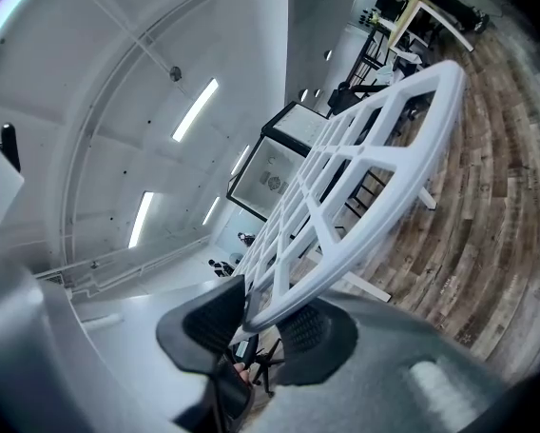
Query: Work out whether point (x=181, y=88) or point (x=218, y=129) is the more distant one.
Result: point (x=218, y=129)
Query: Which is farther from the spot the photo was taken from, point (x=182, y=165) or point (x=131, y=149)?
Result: point (x=182, y=165)
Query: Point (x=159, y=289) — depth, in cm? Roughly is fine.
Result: approximately 277 centimetres
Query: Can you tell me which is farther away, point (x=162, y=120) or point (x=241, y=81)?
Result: point (x=241, y=81)
